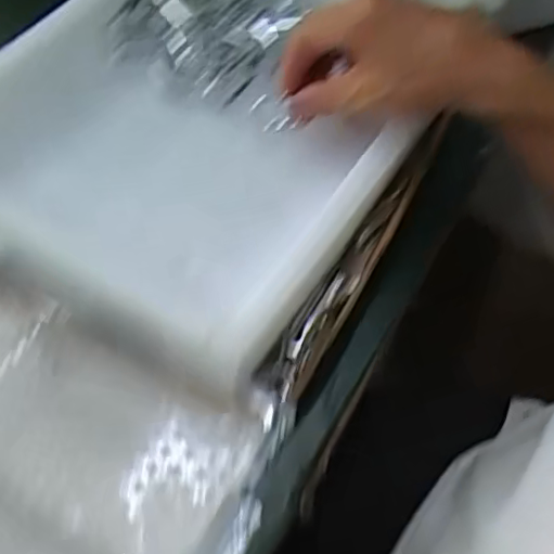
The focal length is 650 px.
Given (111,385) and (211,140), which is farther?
(211,140)

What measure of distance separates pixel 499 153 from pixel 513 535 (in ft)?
1.036

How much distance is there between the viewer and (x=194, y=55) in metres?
0.503

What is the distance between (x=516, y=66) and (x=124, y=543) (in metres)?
0.365

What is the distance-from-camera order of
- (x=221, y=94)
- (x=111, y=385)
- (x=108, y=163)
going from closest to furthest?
(x=111, y=385) → (x=108, y=163) → (x=221, y=94)

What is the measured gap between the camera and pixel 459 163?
544mm

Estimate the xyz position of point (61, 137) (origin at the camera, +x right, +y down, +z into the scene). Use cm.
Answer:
(-14.5, -9.3, 43.5)

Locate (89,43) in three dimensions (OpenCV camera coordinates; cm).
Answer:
(-13.4, -16.5, 46.9)

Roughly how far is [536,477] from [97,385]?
26.3cm

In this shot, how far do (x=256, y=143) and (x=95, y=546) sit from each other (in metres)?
0.287

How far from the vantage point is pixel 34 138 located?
16.77 inches

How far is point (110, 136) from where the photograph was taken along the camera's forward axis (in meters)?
0.448

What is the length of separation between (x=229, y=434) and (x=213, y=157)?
196mm

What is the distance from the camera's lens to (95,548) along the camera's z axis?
36.0 centimetres

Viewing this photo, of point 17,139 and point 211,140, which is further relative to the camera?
point 211,140

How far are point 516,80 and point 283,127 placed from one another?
149 mm

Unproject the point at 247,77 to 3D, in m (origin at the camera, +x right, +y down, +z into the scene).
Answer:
(-0.023, -0.148, 0.502)

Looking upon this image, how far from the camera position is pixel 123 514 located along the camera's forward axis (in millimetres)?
369

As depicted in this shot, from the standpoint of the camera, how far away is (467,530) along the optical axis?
380 mm

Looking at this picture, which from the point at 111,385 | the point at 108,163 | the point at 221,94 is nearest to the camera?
the point at 111,385

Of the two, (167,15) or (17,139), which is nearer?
(17,139)

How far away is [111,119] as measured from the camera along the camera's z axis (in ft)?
1.474

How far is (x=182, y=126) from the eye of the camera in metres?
0.470
